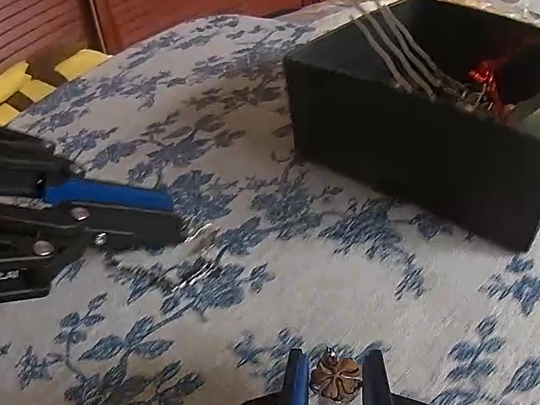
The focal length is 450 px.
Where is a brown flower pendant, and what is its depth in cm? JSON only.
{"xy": [336, 379], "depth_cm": 14.5}
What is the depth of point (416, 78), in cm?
21.9
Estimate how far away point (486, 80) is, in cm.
20.7
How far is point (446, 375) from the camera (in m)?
0.145
